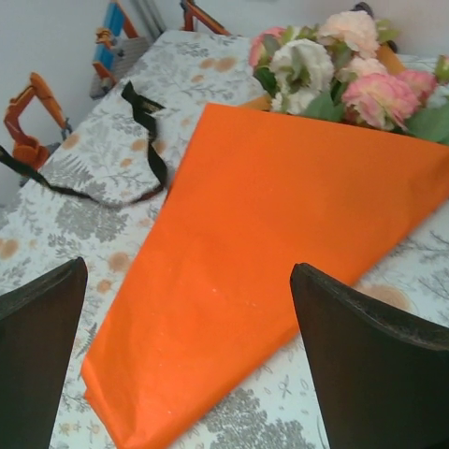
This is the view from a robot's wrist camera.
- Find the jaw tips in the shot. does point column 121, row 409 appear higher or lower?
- lower
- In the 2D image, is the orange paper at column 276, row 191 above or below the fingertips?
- above
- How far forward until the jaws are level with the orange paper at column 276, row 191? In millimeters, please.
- approx. 207 millimeters
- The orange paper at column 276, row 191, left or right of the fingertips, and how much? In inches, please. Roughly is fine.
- 4 inches to the right
